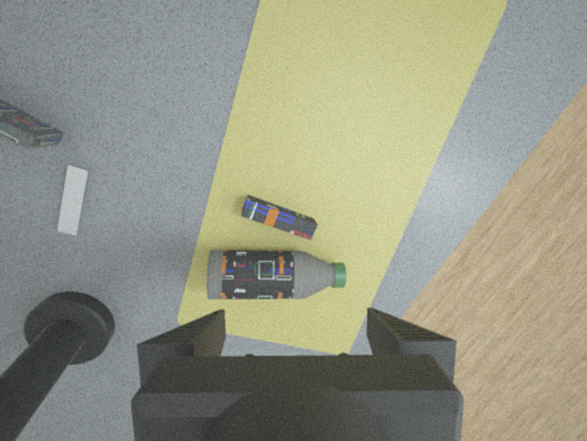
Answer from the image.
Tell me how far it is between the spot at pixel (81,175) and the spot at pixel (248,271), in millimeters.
196

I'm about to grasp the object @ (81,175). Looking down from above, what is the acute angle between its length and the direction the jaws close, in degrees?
69

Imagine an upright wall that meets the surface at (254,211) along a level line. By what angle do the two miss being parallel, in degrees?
90

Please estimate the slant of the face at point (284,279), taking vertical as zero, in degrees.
73

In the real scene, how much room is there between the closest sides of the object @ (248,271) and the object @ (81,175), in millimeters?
140

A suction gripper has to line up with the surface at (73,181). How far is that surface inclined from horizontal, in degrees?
0

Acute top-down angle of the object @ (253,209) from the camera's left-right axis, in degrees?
23

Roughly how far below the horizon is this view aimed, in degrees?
70

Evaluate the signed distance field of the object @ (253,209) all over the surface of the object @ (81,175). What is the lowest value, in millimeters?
160

